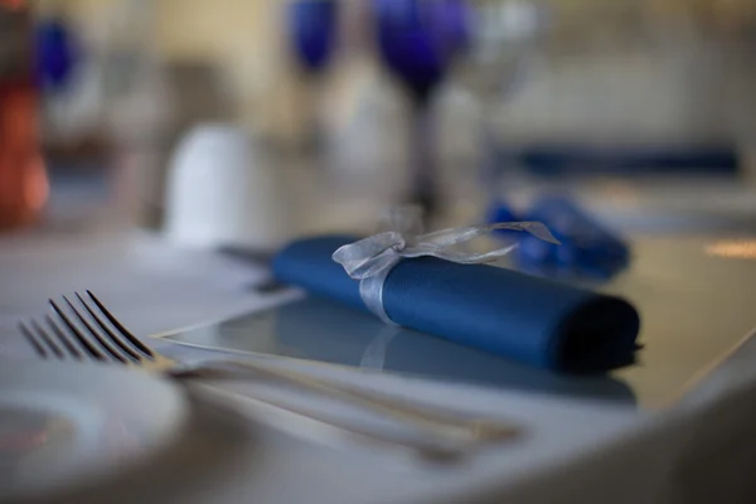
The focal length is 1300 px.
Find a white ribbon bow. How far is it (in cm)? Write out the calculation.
Pixel: (417, 245)
Edges: (342, 265), (543, 224)
Span in the image = sqrt((543 - 342)**2 + (265 - 224)**2) = 205 px
Physical span ~ 9.3 cm
Distance = focal length * physical span / span in the image = 1300 * 9.3 / 205 = 59.0 cm
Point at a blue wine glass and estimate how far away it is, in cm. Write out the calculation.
Pixel: (54, 53)
Edges: (52, 18), (57, 90)
Span in the image = sqrt((57 - 52)**2 + (90 - 18)**2) = 72 px
Physical span ~ 7.4 cm
Distance = focal length * physical span / span in the image = 1300 * 7.4 / 72 = 133.6 cm
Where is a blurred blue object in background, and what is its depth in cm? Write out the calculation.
Pixel: (573, 240)
Edges: (526, 218), (629, 261)
Span in the image = sqrt((629 - 526)**2 + (261 - 218)**2) = 112 px
Physical span ~ 6.5 cm
Distance = focal length * physical span / span in the image = 1300 * 6.5 / 112 = 75.4 cm
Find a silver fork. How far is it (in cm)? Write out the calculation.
Pixel: (132, 352)
Edges: (19, 325), (514, 435)
Span in the image = sqrt((514 - 19)**2 + (435 - 325)**2) = 507 px
Physical span ~ 20.9 cm
Distance = focal length * physical span / span in the image = 1300 * 20.9 / 507 = 53.6 cm
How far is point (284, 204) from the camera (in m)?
0.854
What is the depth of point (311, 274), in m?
0.645
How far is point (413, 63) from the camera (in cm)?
106.6
